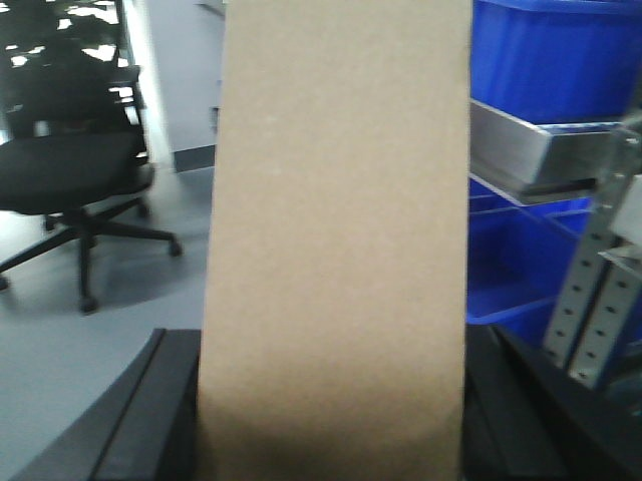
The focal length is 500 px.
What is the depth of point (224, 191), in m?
0.088
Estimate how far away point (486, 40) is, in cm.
67.4
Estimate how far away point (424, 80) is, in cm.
8.9
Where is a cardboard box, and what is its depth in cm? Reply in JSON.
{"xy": [337, 201], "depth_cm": 8.7}
